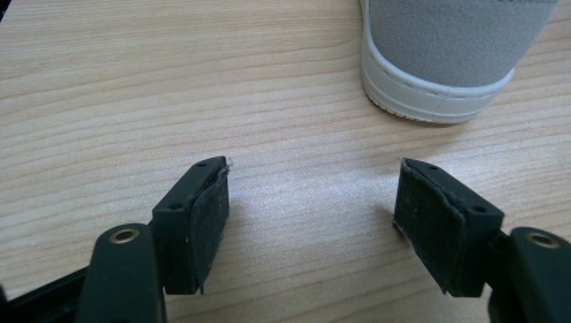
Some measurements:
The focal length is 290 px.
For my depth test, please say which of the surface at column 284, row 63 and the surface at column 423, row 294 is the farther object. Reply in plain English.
I think the surface at column 284, row 63.
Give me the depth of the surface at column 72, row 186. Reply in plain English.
Looks like 113 millimeters.
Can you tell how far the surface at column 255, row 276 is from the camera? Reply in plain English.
Depth: 98 millimeters.
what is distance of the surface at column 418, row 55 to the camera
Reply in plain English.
That's 105 millimeters.
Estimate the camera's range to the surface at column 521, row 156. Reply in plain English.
Somewhere near 121 millimeters.
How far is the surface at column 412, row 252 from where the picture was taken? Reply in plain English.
Estimated at 102 millimeters.
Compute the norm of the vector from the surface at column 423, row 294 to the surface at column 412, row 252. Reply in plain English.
Approximately 14 millimeters.
